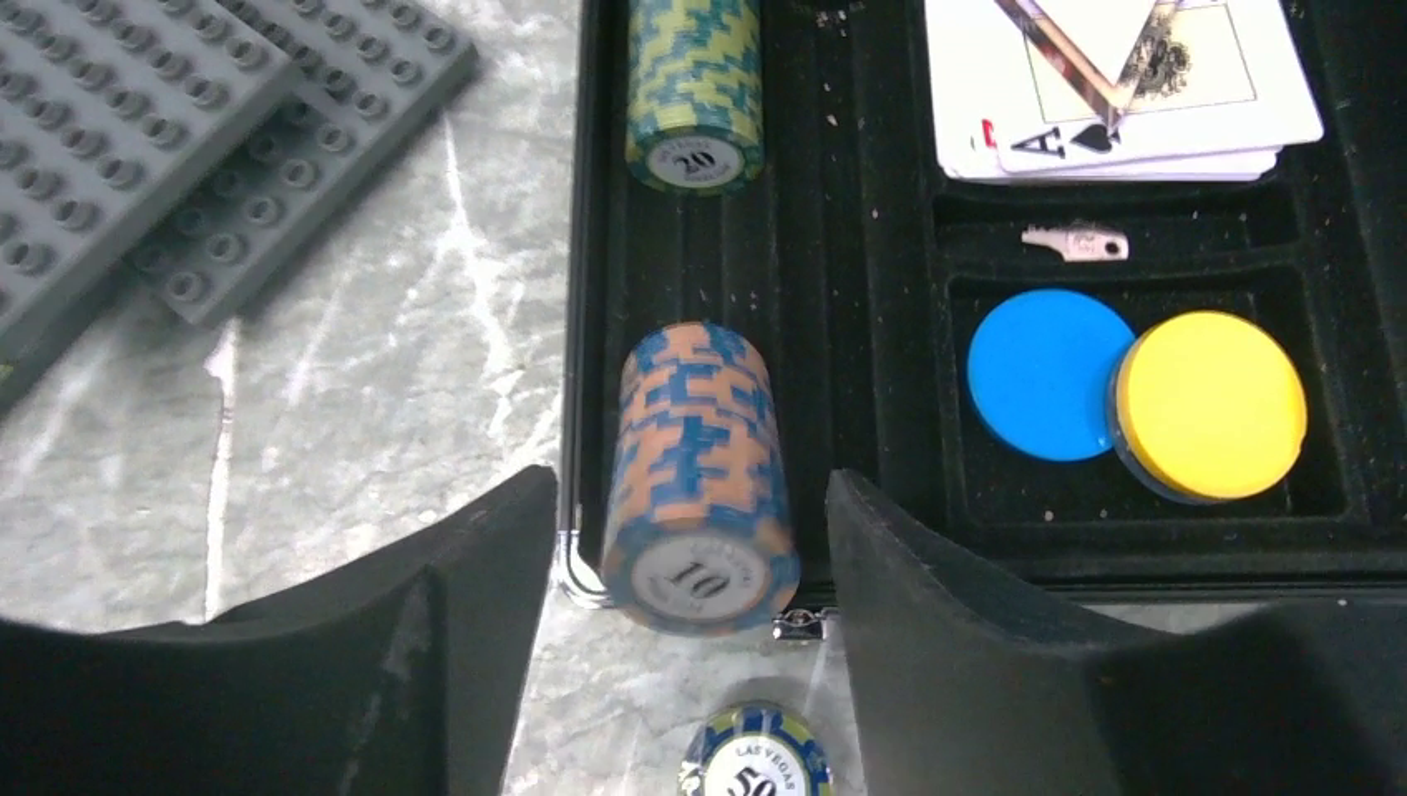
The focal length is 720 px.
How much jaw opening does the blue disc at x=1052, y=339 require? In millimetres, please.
38 millimetres
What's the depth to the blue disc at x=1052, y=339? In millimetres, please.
204 millimetres
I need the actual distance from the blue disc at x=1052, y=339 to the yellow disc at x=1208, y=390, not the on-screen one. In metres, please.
0.041 metres
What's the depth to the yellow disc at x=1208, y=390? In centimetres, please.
18.9 centimetres
